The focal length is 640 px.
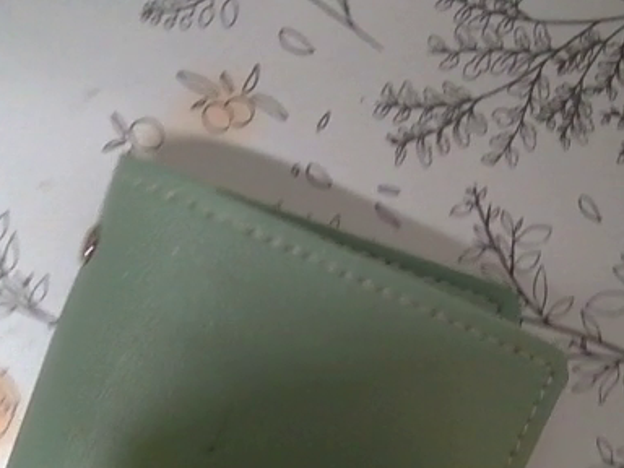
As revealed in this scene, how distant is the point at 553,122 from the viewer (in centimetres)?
11.8

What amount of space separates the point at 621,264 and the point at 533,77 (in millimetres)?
38

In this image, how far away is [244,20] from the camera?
0.114 metres

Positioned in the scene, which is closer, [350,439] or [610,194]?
[350,439]

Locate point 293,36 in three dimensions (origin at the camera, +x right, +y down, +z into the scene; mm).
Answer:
(-3, -34, 115)

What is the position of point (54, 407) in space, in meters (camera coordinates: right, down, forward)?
(-0.041, 0.027, 0.097)

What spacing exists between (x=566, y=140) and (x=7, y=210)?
0.329ft

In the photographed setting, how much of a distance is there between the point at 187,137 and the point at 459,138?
0.158ft

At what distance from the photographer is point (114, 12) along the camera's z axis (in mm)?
112

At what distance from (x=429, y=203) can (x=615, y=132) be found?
37 mm

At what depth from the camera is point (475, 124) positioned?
11.7cm

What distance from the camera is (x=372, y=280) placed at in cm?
9.9

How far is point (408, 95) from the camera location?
11.6 centimetres

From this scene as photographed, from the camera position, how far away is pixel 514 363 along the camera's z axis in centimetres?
10.2

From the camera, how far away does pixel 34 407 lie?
0.100 metres

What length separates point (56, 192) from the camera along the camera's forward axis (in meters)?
0.110

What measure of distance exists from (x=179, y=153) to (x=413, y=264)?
0.150 ft

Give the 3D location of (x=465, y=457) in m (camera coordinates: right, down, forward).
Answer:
(0.025, 0.037, 0.101)
